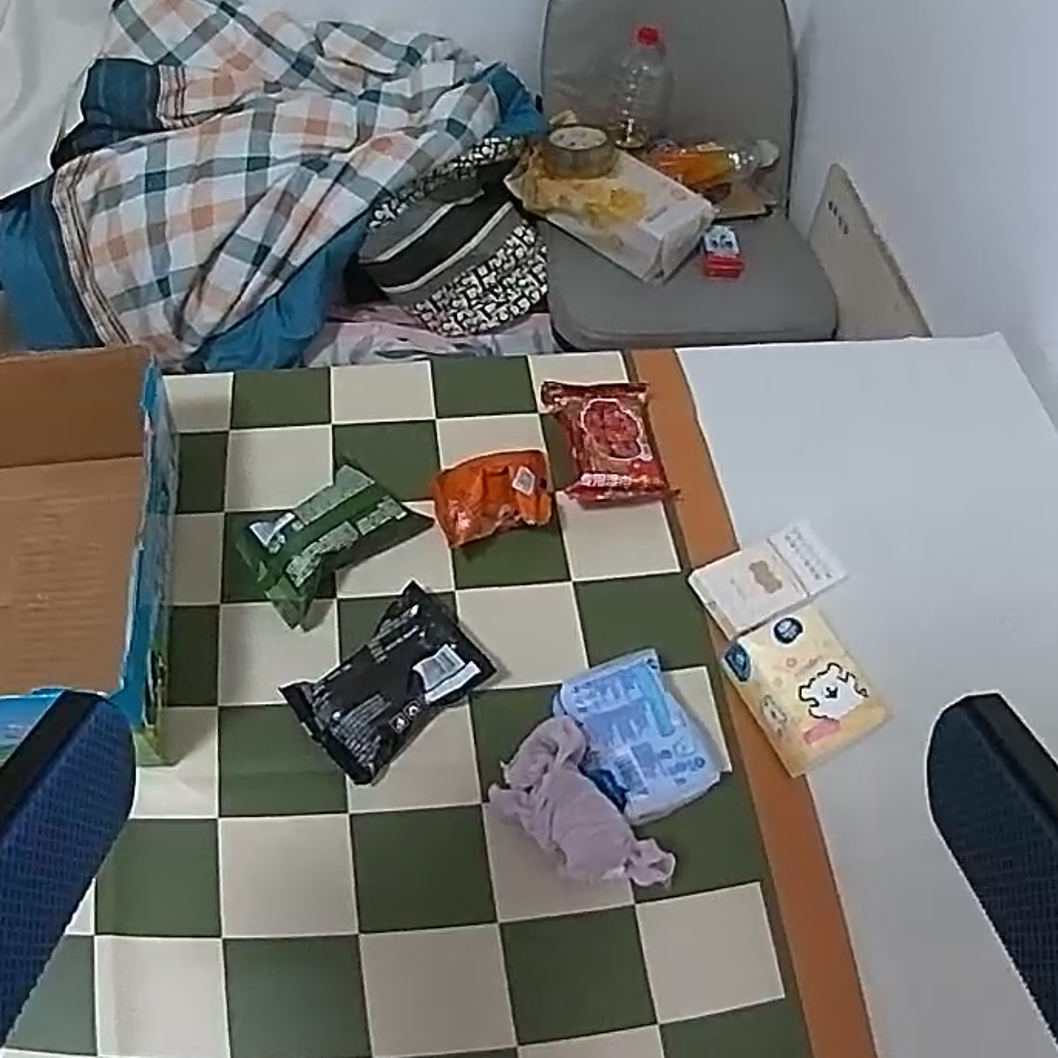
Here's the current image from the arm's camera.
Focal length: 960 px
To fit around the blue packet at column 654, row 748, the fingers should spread 6.9 cm.
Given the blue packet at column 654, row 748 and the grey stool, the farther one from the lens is the grey stool.
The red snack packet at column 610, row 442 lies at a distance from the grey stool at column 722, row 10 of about 89.7 cm.
